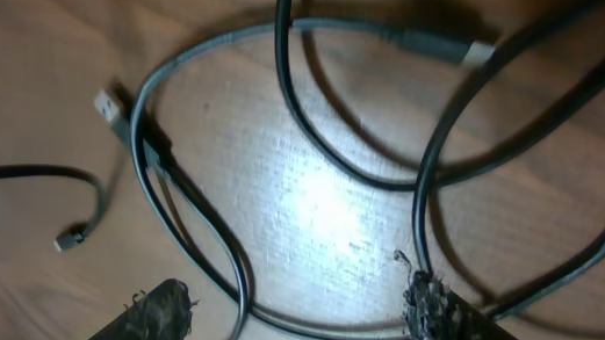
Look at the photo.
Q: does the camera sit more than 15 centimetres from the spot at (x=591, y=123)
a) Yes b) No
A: b)
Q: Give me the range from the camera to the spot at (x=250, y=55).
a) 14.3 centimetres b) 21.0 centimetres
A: a)
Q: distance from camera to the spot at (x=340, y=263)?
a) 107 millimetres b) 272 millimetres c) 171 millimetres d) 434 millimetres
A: c)
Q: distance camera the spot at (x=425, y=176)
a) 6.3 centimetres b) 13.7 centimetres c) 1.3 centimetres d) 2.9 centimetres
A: b)
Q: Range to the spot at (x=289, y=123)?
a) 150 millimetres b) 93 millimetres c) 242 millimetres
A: a)
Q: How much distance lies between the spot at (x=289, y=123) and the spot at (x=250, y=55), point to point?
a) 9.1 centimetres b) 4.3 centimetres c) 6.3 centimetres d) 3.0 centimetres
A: d)
